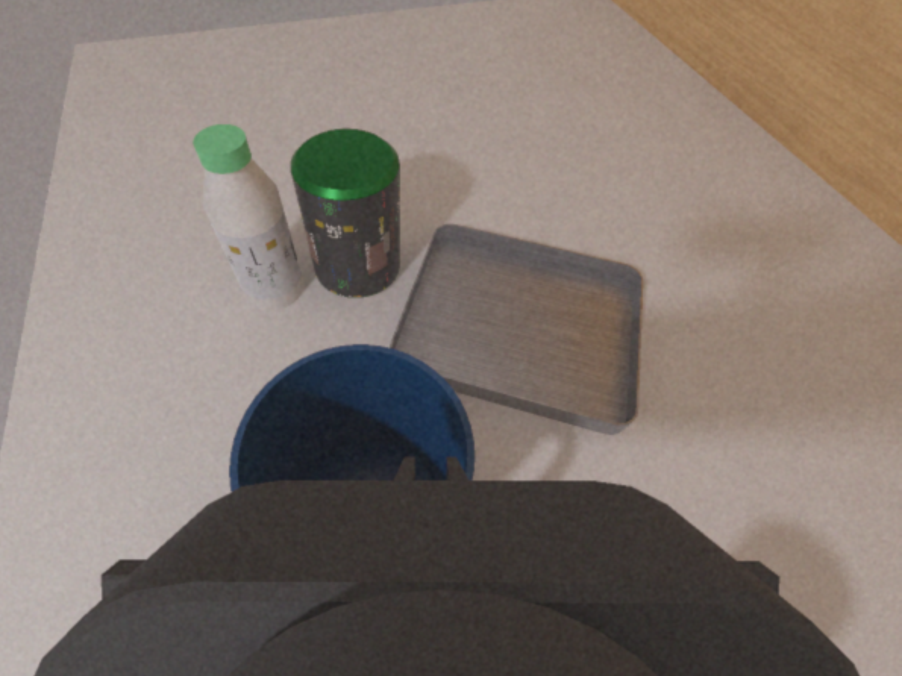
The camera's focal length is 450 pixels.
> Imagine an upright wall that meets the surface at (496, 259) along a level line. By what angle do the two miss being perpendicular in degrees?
0
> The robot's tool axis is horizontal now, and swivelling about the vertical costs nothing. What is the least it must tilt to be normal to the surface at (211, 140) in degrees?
90
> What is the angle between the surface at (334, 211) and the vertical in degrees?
0
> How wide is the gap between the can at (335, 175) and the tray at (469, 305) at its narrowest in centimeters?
1.9
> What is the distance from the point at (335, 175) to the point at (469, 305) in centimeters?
14.9
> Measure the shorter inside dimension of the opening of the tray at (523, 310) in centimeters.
14.9
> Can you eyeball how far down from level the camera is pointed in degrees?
57
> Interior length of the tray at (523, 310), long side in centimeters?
17.7
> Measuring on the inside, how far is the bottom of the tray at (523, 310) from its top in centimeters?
1.6
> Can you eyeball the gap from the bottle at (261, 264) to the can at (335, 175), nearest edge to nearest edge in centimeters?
1.1
